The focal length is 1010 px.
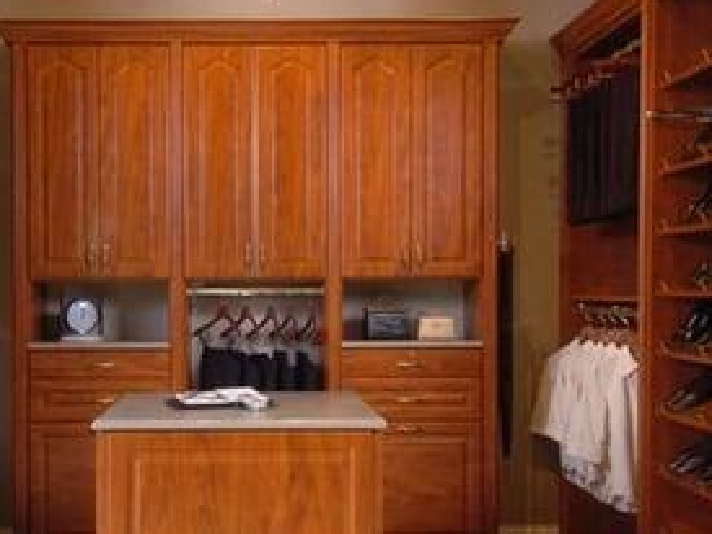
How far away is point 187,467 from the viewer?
2.91m

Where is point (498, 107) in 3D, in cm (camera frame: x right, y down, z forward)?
(70, -79, 514)

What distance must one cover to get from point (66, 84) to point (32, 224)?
0.68 m

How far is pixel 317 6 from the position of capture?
211 inches

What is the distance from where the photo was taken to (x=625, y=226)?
509cm

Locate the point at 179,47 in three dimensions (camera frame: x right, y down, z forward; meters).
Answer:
(-0.84, -1.04, 4.78)

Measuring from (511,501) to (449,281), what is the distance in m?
1.21

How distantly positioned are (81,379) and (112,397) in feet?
0.56

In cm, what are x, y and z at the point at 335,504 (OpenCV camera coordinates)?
(-6, 70, 297)

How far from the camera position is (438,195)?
16.1 feet

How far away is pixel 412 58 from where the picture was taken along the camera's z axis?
489 cm

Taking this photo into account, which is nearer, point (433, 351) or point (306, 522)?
point (306, 522)

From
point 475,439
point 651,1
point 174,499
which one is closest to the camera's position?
point 174,499

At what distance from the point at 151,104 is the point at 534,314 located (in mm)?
2271

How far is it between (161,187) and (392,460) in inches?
67.1

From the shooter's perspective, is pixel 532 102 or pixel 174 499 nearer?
pixel 174 499

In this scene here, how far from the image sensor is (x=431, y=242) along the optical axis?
193 inches

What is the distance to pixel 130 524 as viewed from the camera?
289 centimetres

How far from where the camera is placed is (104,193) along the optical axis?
4.76m

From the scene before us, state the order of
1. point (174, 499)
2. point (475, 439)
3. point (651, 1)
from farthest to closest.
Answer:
point (475, 439) → point (651, 1) → point (174, 499)

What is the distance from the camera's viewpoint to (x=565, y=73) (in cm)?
533

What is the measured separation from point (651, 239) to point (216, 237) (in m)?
1.95

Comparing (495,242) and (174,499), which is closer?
(174,499)
